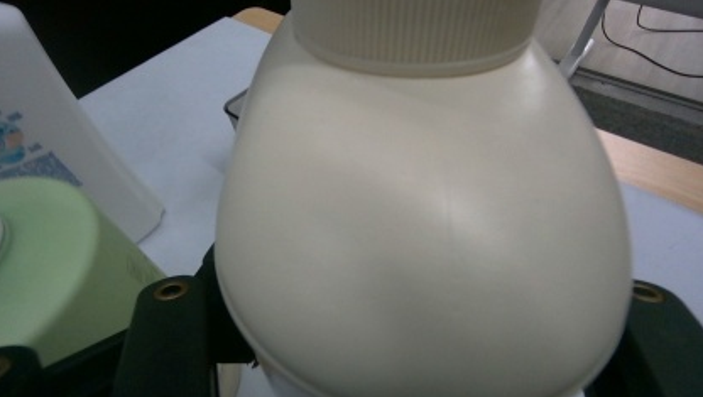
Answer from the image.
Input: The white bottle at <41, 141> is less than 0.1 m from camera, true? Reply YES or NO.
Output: NO
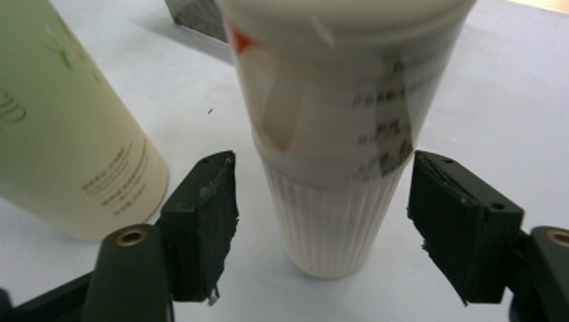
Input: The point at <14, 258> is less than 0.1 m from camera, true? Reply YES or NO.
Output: NO
